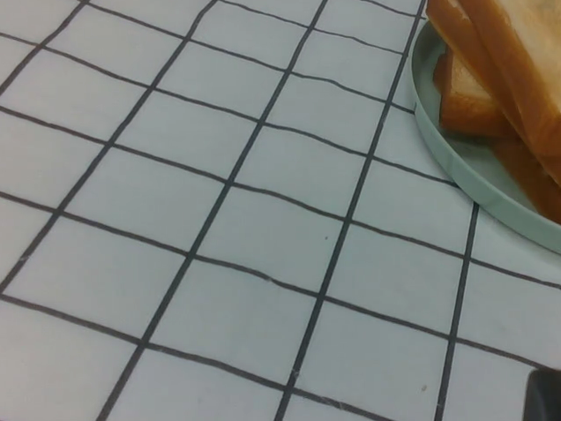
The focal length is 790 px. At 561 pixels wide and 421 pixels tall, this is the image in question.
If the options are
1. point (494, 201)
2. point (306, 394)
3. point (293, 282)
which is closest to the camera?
point (306, 394)

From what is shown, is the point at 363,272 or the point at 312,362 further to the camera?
the point at 363,272

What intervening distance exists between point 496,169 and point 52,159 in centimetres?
17.5

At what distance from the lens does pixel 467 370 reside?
0.26m

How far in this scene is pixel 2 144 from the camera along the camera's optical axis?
298mm

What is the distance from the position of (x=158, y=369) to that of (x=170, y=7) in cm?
19.4

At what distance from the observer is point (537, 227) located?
30.2 cm

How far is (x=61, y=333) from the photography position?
248 millimetres

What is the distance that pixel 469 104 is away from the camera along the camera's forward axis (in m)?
0.31

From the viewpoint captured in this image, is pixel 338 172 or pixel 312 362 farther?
pixel 338 172

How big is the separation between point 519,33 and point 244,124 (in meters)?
0.11

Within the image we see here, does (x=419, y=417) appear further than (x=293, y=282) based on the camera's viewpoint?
No

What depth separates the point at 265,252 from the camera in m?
0.28

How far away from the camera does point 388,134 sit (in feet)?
1.11

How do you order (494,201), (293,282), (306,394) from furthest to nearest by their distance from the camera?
(494,201) → (293,282) → (306,394)

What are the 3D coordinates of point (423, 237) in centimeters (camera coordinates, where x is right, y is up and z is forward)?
(5.4, -1.0, 29.9)

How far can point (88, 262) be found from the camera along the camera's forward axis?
268mm

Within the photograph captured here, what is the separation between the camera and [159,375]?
9.54 inches

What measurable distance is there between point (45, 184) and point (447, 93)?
157 millimetres

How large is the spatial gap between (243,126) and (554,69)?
0.403 feet

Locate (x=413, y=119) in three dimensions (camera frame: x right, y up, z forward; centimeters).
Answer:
(5.9, 4.0, 34.9)

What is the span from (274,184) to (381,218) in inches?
1.69

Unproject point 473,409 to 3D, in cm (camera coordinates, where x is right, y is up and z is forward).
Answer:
(6.2, -6.4, 25.0)
